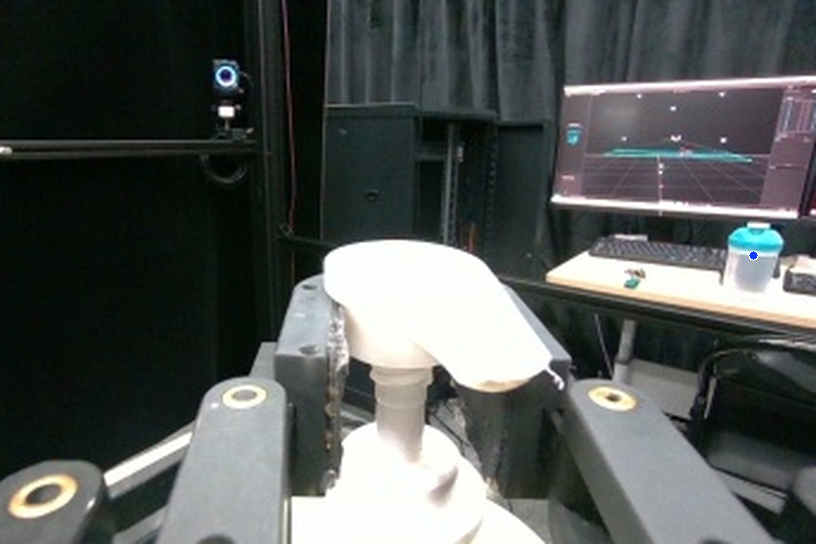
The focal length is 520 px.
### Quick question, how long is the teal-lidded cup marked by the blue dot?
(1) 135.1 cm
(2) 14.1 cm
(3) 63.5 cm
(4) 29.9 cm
2

